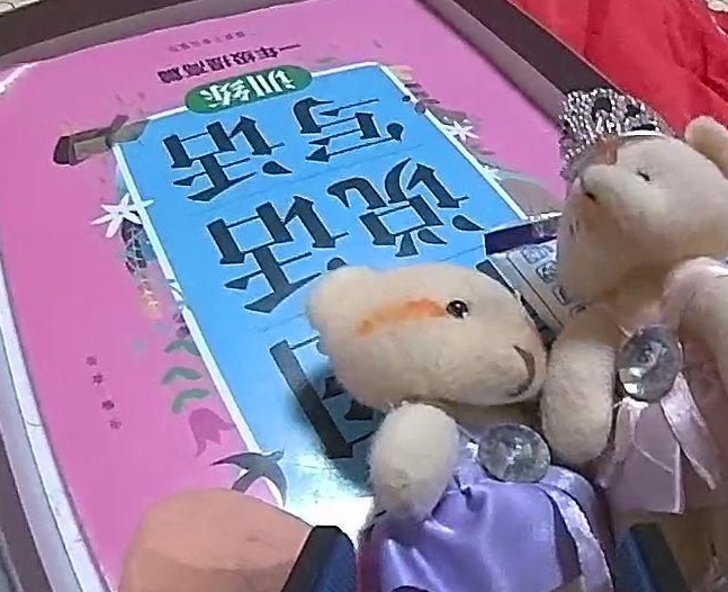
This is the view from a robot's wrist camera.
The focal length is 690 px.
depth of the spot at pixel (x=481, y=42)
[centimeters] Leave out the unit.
29.3
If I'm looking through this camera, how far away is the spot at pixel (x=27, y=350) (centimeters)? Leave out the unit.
18.0
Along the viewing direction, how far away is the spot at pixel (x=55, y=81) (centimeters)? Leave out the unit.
25.4
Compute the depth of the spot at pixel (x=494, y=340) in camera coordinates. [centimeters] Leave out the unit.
14.5
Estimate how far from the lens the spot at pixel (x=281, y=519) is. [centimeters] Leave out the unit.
12.8
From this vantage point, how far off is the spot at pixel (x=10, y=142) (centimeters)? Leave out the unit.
23.2
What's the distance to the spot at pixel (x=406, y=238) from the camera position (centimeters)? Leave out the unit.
21.6
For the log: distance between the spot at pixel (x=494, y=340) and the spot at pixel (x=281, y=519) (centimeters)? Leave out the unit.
5.8
